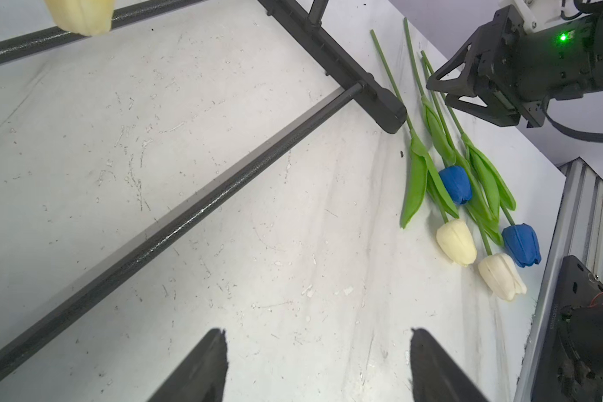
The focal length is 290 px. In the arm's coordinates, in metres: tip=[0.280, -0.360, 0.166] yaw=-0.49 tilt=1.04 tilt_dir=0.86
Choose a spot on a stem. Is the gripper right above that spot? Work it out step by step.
Stem: at (376, 38)
Where the gripper would land: (252, 355)
Offset right in the picture ~ 0.135 m
Offset up in the picture ~ 0.382 m
Picture right, in the arm's axes = (cos(yaw), sin(yaw)) = (cos(-0.49), sin(-0.49)) = (0.882, -0.471)
Picture up, in the arm's axes = (-sin(yaw), cos(yaw)) = (0.471, 0.882)
Move = offset right * picture right + offset up * picture up = 0.135 * (0.882, -0.471) + 0.382 * (0.471, 0.882) = (0.299, 0.273) m
Target = tip + move = (0.280, -0.360) + (0.299, 0.273) = (0.579, -0.087) m
Distance to move = sqrt(0.299**2 + 0.273**2) = 0.405 m
Lined up (within 0.02 m)? 0.405 >= 0.02, so no
